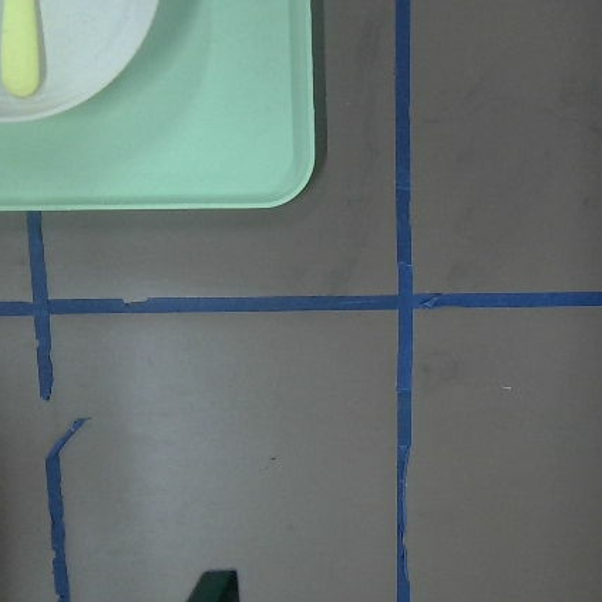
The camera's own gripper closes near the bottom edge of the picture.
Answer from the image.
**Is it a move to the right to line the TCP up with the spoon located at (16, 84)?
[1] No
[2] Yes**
1

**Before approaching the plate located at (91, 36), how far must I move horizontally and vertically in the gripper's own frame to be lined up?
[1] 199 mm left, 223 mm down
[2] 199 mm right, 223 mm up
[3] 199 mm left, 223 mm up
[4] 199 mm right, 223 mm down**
3

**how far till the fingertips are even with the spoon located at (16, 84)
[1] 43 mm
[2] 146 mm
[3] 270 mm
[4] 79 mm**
3

